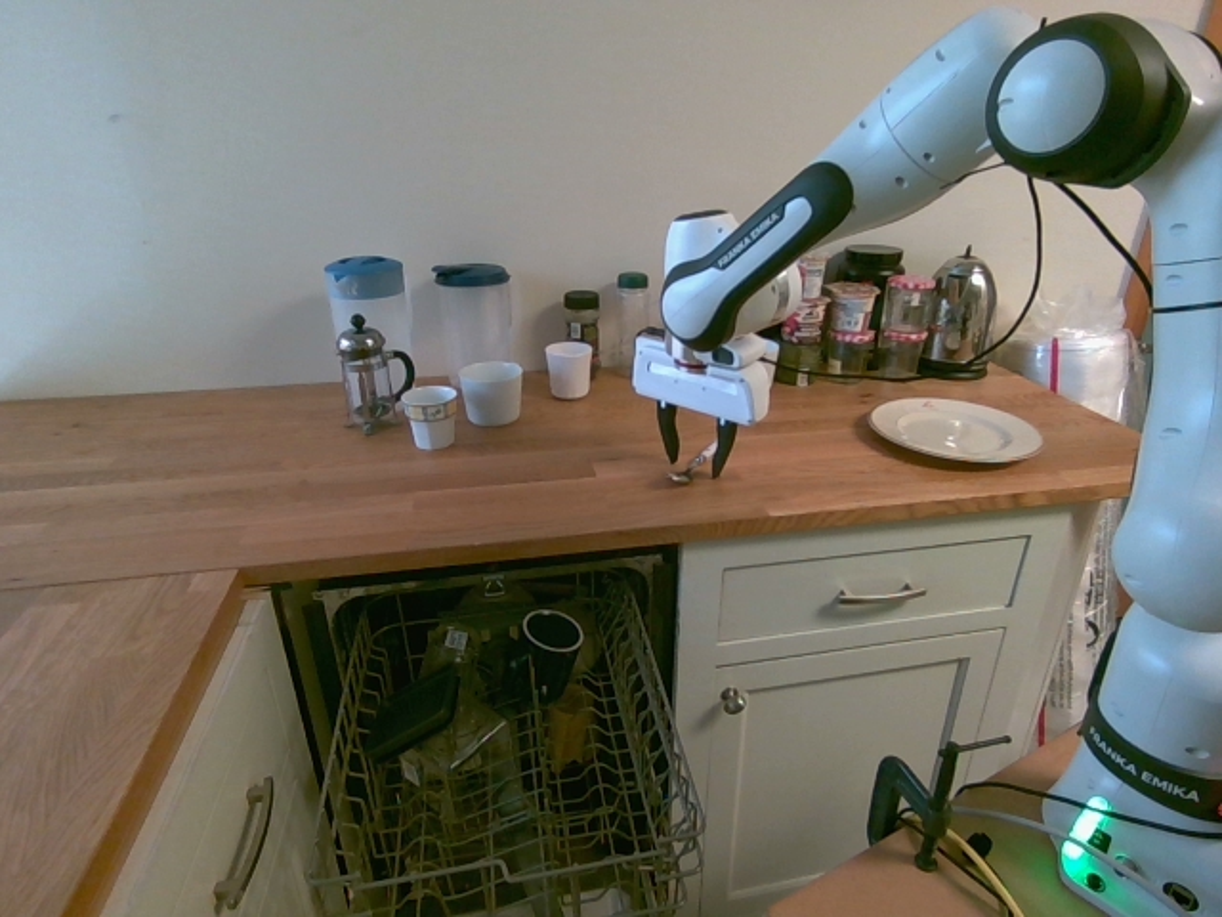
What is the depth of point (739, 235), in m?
0.755
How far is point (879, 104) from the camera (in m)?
0.672
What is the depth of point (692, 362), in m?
0.979
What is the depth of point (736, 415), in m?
0.976
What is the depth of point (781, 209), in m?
0.718
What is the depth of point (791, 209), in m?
0.713
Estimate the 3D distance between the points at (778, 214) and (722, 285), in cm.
9.2
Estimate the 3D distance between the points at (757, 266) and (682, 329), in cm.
11.1
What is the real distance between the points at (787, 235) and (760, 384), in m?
0.262
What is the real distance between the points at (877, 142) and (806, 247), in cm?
10.5
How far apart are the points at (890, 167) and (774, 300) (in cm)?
20.8
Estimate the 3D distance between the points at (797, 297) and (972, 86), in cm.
30.4
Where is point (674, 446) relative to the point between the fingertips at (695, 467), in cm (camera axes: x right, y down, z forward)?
-2.8, -3.0, 1.5
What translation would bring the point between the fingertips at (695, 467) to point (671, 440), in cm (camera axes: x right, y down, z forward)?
-3.5, -3.8, 0.3
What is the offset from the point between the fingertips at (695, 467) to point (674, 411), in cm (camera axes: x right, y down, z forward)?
-3.1, -7.8, -1.1
